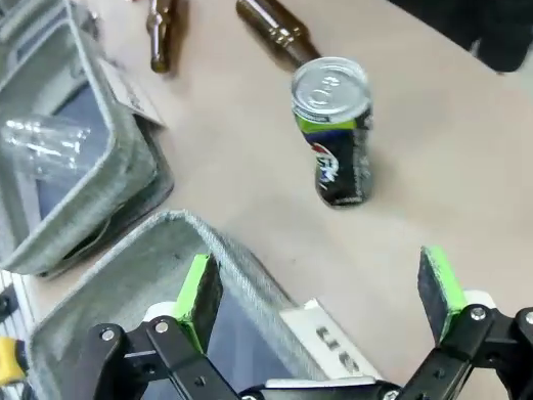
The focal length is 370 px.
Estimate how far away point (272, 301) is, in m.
0.247
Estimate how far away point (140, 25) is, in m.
0.548
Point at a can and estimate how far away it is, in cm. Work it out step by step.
Position in the image: (331, 97)
Endpoints: (303, 133), (370, 129)
Apparent span = √((370 − 303)² + (133 − 129)²) = 67 px
Real span ≈ 4.7 cm
Depth = focal length × real span ÷ apparent span = 370 × 4.7 ÷ 67 = 26.0 cm
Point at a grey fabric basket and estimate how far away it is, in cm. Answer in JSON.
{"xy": [140, 274], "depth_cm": 30.4}
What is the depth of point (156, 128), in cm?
42.9
